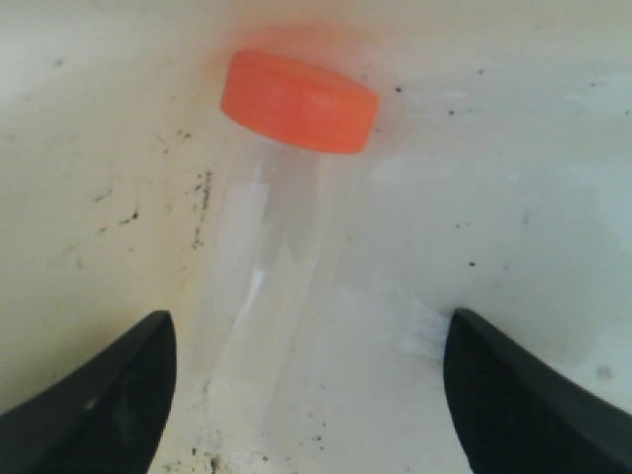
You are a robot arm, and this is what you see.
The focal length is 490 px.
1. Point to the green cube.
The camera can't see the green cube from here.
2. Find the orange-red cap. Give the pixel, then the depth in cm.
(299,101), 9.7 cm
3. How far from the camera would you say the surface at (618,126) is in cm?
The surface at (618,126) appears at a camera distance of 10.1 cm.
